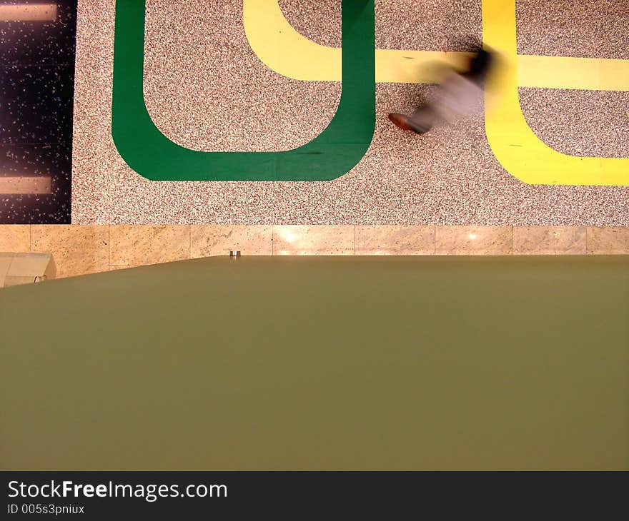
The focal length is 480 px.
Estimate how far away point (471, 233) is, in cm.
349.9
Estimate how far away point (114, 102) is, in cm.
346.4
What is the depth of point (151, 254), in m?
3.426
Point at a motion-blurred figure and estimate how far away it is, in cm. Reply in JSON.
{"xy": [450, 95], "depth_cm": 356.5}
